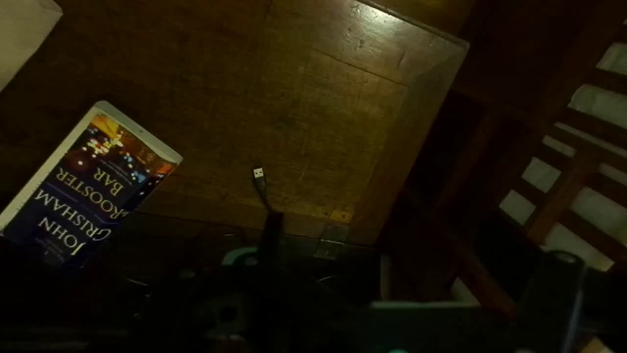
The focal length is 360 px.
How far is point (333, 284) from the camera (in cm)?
62.0
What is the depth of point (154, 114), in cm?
42.1
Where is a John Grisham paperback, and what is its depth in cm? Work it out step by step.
Position in the image: (109, 163)
Edge pixels: (31, 255), (142, 128)
Apparent size = √((142 - 31)² + (255 - 128)²) = 169 px
Physical size ≈ 19.8 cm
Depth = focal length · physical size / apparent size = 360 · 19.8 / 169 = 42.2 cm
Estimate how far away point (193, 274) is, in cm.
10.6
